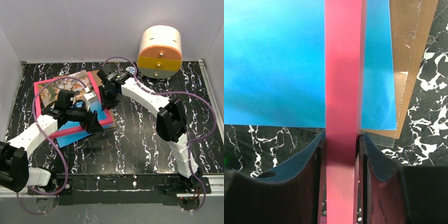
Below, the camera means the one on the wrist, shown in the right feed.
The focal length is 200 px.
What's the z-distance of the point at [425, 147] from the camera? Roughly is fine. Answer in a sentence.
It's 24 cm away.
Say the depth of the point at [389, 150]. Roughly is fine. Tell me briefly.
26 cm or so.
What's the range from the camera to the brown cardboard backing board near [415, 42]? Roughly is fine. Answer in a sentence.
The depth is 18 cm.
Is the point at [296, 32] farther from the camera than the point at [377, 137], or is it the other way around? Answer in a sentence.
The point at [377, 137] is further.
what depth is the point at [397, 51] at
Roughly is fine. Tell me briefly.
Approximately 19 cm.
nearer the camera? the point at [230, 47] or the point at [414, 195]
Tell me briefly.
Looks like the point at [414, 195].
